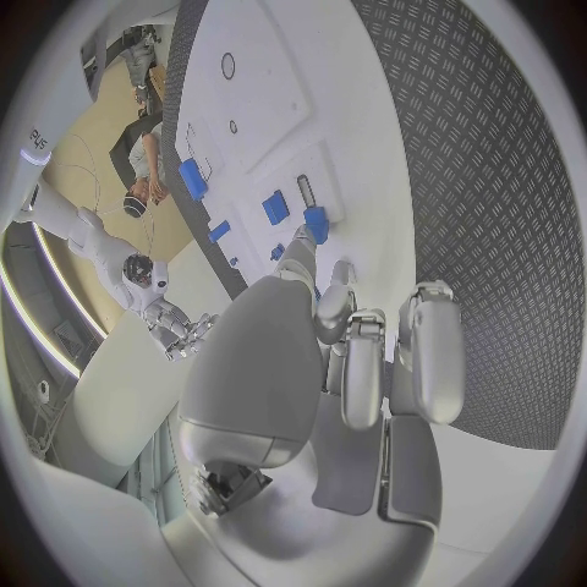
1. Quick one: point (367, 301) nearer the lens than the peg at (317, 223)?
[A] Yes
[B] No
B
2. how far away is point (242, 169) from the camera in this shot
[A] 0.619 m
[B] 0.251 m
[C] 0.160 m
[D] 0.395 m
C
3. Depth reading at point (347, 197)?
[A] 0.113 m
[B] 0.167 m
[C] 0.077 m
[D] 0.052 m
A
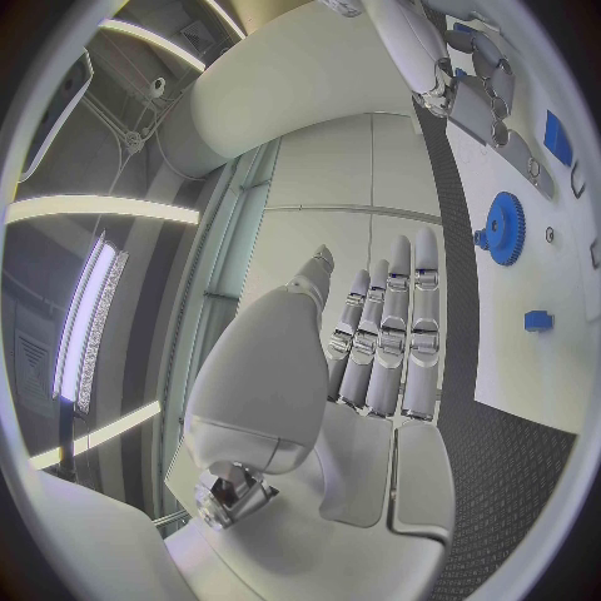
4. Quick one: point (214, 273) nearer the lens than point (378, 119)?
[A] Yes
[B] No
B
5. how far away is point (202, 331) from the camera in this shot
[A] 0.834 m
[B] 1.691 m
B
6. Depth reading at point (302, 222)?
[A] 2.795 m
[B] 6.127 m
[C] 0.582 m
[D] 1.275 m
D
